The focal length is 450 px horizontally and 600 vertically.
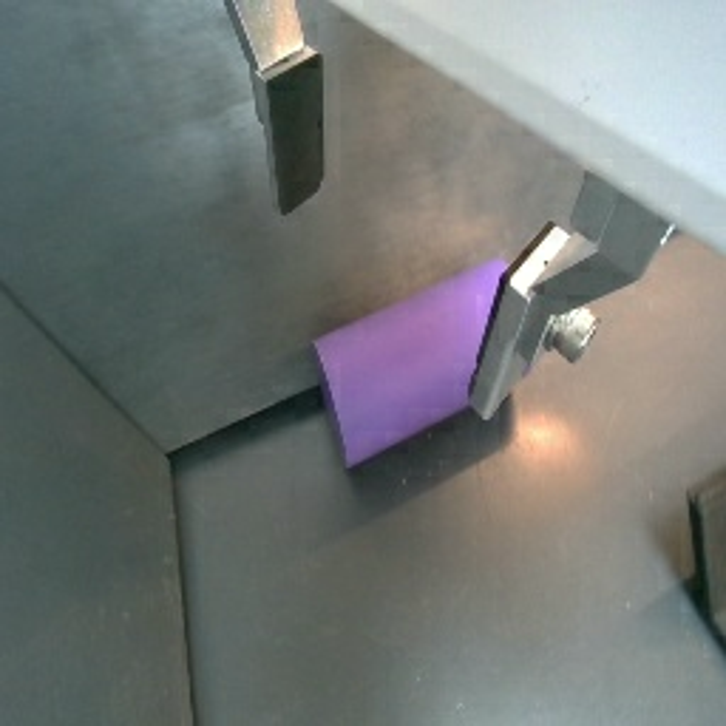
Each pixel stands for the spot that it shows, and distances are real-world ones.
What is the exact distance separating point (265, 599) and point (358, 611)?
4.3cm

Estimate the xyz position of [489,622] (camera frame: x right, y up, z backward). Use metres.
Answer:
(0.057, -0.082, -0.188)

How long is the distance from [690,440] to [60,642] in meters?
0.283

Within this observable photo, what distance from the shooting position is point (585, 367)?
246 mm

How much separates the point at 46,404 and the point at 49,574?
0.061 meters

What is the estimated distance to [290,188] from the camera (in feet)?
0.539

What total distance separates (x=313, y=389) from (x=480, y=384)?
135mm

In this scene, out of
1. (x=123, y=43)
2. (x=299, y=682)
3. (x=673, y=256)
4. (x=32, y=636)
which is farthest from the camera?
(x=673, y=256)

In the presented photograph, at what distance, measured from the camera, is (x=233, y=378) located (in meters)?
0.234

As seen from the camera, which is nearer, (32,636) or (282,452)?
(32,636)

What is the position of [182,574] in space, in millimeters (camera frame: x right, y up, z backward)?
(-81, -74, -209)

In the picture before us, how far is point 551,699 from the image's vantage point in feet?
0.568

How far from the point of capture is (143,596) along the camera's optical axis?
183 millimetres

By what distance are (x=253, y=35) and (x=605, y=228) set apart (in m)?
0.110

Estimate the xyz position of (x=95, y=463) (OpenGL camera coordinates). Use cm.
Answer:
(-11.6, -3.3, -19.8)

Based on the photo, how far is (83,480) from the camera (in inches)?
7.47

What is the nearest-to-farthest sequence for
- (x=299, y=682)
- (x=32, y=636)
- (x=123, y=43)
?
1. (x=32, y=636)
2. (x=299, y=682)
3. (x=123, y=43)

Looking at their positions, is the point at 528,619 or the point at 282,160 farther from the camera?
the point at 528,619

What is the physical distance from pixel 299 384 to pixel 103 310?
0.334 feet

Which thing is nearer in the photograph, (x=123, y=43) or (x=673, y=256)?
(x=123, y=43)

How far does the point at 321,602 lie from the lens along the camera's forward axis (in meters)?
0.198

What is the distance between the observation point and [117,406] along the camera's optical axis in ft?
0.735

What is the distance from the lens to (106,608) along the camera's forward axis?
17.1 cm
